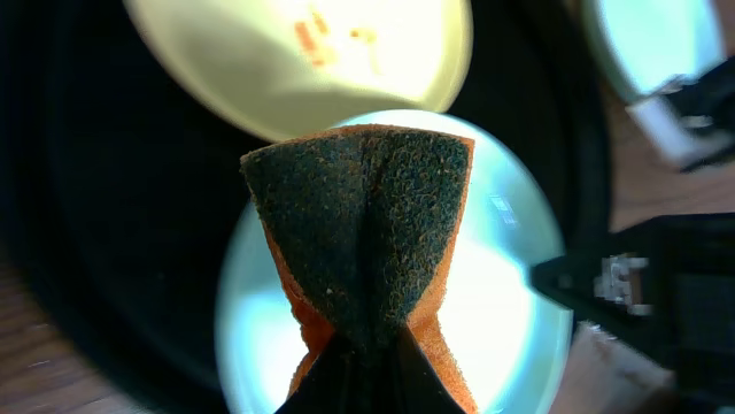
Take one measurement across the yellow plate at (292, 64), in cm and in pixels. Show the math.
True span: about 16.6 cm
Edge pixels: (168, 70), (466, 70)
Span in the image = 466 - 168 = 298 px
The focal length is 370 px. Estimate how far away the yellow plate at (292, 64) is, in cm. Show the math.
Distance = focal length * true span / span in the image = 370 * 16.6 / 298 = 20.6 cm
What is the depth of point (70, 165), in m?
0.154
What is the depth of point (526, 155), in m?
0.268
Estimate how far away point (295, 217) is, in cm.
8.7
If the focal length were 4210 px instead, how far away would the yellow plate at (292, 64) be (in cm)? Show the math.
Distance = focal length * true span / span in the image = 4210 * 16.6 / 298 = 234.5 cm
